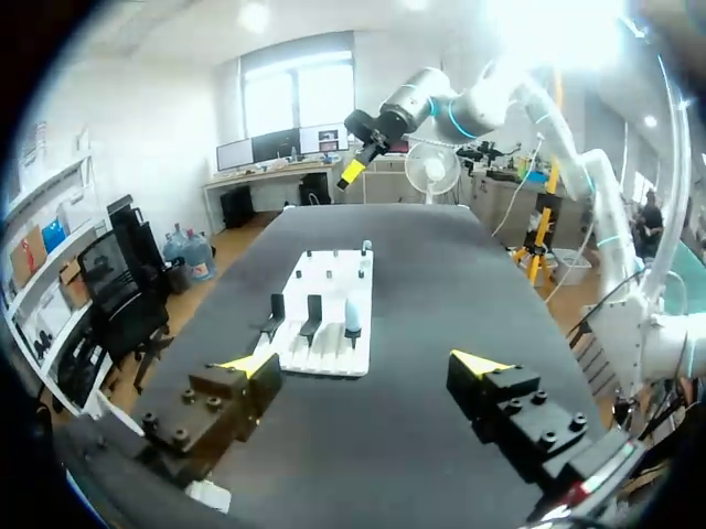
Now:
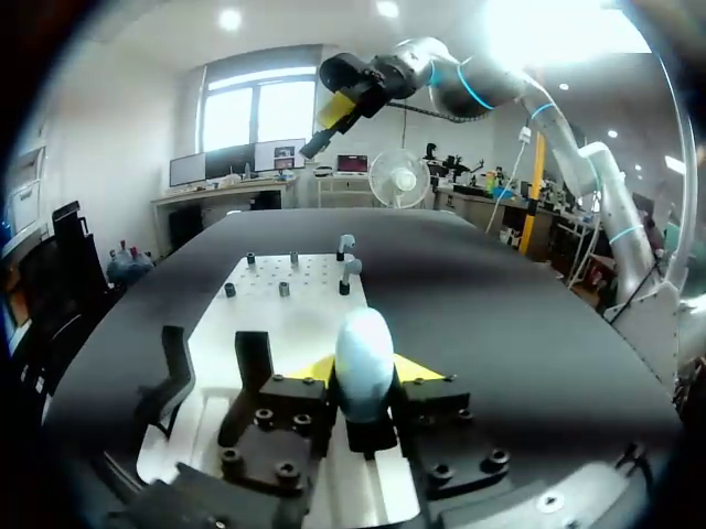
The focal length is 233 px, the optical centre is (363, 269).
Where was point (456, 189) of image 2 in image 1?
[488, 174]
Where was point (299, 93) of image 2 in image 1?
[338, 76]
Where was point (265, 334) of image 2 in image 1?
[320, 296]
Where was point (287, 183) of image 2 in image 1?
[332, 165]
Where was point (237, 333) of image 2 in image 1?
[308, 295]
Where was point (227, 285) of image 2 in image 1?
[297, 272]
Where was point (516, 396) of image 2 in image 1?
[433, 340]
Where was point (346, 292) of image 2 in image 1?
[362, 277]
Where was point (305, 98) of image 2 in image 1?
[344, 81]
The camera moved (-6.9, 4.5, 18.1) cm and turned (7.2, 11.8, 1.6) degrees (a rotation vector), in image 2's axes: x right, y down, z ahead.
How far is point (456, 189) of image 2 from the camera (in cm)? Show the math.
Same point in image 1: (488, 174)
Lens distortion: too large to triangulate
Estimated depth ≈ 152.1 cm
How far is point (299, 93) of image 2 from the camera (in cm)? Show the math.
Same point in image 1: (338, 76)
Lens distortion: too large to triangulate
Estimated depth ≈ 209.8 cm
